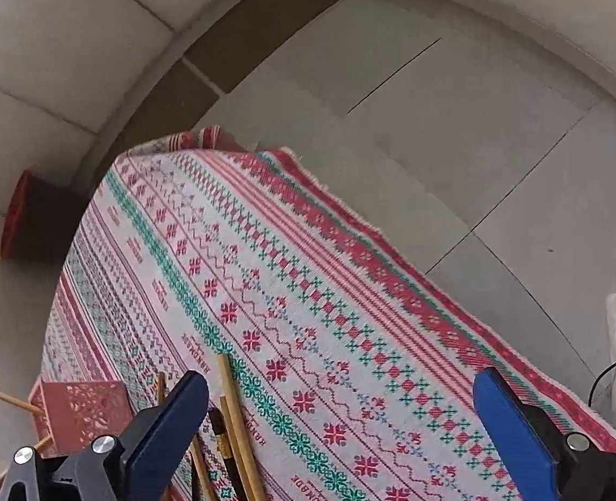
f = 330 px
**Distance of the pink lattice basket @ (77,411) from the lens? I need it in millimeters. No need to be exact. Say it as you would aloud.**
Two hundred twenty-five millimetres

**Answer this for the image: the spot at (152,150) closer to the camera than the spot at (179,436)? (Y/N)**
N

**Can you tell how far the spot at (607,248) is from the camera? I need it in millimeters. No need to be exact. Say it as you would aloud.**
Three hundred fifteen millimetres

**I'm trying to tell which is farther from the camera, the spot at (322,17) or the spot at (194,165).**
The spot at (322,17)

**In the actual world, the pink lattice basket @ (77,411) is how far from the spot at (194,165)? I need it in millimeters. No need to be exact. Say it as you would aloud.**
Two hundred sixty-four millimetres

